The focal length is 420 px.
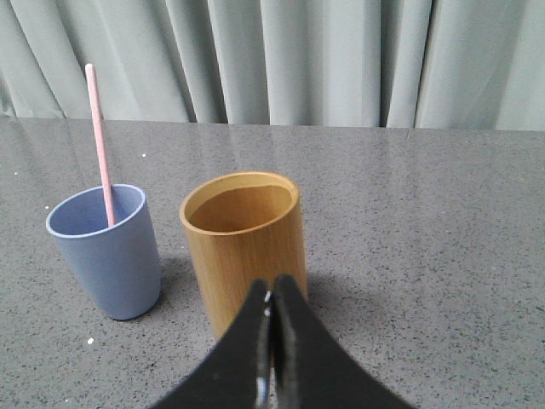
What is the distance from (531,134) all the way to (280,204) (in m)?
0.47

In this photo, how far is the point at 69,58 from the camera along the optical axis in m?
0.79

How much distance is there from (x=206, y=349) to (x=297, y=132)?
0.43m

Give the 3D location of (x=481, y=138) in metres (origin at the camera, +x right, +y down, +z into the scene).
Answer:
(0.301, -0.080, 0.601)

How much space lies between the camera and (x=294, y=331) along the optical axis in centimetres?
8.4

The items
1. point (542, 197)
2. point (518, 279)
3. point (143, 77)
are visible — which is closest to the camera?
point (518, 279)

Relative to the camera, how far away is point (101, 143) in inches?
14.52

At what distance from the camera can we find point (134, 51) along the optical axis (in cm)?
74.0

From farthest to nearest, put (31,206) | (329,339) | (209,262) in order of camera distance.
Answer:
(31,206)
(209,262)
(329,339)

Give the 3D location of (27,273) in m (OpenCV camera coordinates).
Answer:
(-0.259, 0.085, 0.452)

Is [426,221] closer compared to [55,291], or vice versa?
[55,291]

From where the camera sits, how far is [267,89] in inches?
29.76

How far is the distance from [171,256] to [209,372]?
393 mm

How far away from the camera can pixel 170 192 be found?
570 mm

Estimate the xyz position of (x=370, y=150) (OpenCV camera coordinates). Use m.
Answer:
(0.147, -0.064, 0.609)

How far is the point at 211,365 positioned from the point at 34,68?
3.054ft

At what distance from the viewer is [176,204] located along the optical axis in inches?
21.42

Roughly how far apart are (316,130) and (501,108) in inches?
10.94

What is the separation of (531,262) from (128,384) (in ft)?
1.18

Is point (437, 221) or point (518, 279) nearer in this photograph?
point (518, 279)

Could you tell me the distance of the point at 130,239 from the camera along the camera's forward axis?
33.3 cm

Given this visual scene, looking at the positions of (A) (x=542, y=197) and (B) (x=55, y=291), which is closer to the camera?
(B) (x=55, y=291)

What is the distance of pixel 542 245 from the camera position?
0.40m
